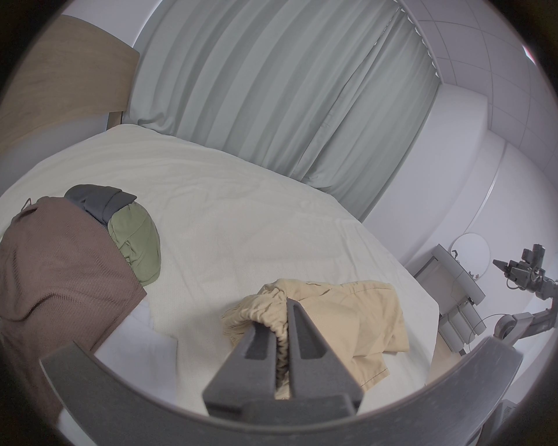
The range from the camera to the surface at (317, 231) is 60 cm.
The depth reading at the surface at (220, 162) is 75 cm.
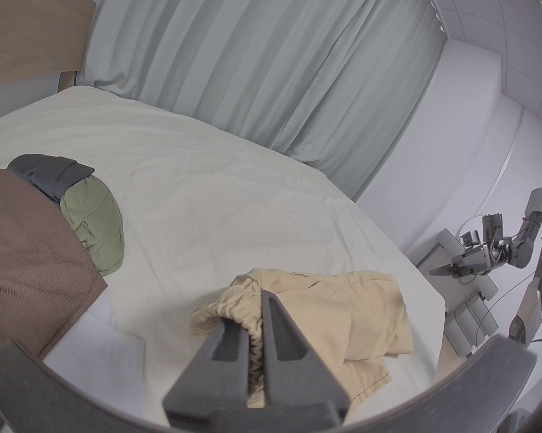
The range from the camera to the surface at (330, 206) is 84 cm.
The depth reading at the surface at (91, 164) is 23 cm.
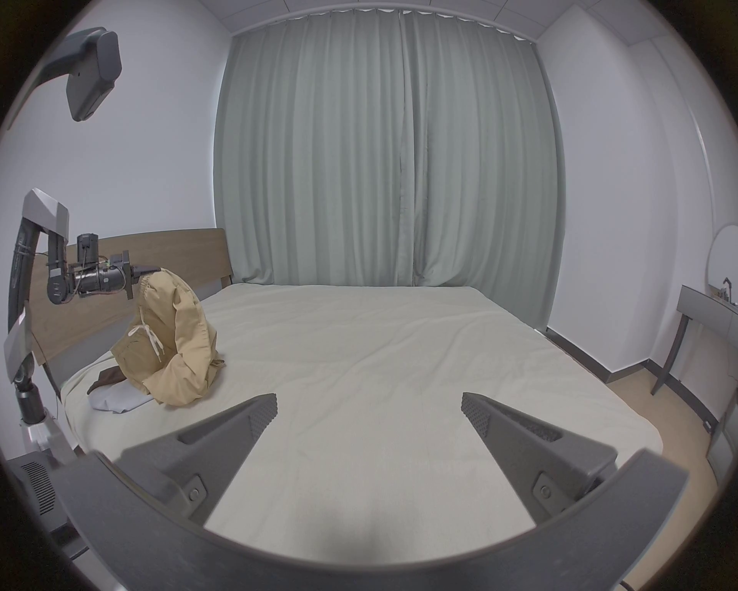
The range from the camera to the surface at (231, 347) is 64 cm.
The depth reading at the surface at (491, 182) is 116 cm.
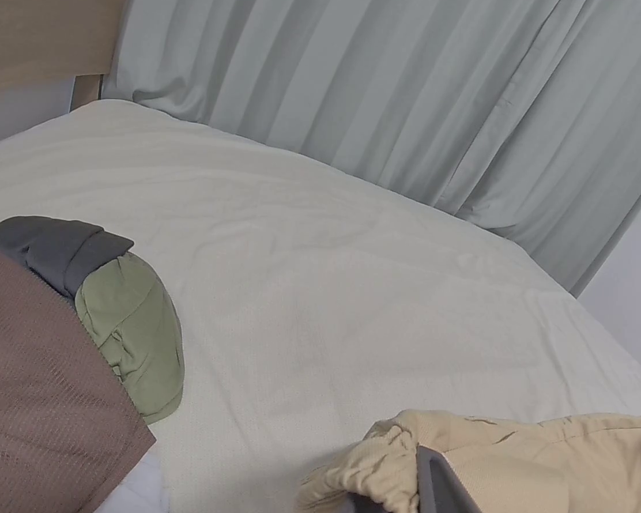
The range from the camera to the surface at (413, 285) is 50 cm.
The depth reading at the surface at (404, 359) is 32 cm.
